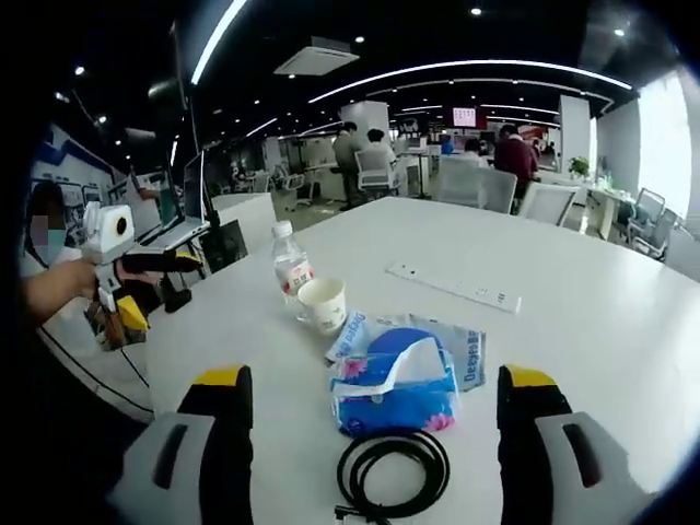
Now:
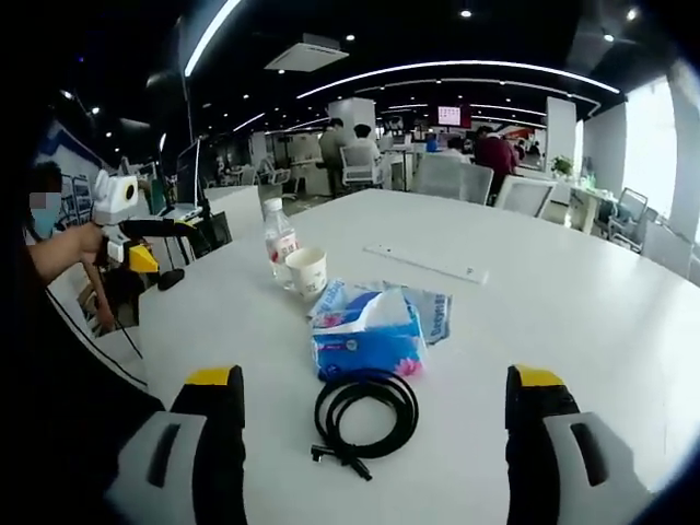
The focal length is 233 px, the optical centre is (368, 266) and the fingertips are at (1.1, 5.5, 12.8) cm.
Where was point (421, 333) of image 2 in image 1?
[456, 386]
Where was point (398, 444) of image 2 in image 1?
[428, 503]
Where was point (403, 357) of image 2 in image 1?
[434, 413]
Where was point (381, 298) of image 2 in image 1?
[412, 350]
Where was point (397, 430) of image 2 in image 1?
[426, 489]
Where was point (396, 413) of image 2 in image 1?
[425, 471]
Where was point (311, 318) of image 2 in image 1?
[330, 363]
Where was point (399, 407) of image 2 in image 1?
[429, 464]
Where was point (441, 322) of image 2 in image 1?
[475, 365]
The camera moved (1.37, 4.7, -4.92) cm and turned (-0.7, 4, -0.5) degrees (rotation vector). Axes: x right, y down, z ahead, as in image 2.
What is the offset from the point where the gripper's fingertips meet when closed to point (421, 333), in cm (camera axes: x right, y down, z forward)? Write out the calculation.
Match in image 1: (456, 386)
Lens distortion: too large to triangulate
Depth ≈ 26.6 cm
Right of the camera ≈ 6.4 cm
Down from the camera ≈ 8.1 cm
Offset = (right, down, depth) − fingertips = (6.4, 8.1, 26.6) − (1.1, 5.5, 12.8) = (5.3, 2.6, 13.8) cm
Between the fingers? no
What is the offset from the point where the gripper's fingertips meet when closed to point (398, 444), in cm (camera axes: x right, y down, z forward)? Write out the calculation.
Match in image 1: (428, 503)
Lens distortion: too large to triangulate
Depth ≈ 18.1 cm
Right of the camera ≈ 3.1 cm
Down from the camera ≈ 17.8 cm
Offset = (right, down, depth) − fingertips = (3.1, 17.8, 18.1) − (1.1, 5.5, 12.8) = (2.0, 12.3, 5.3) cm
Between the fingers? no
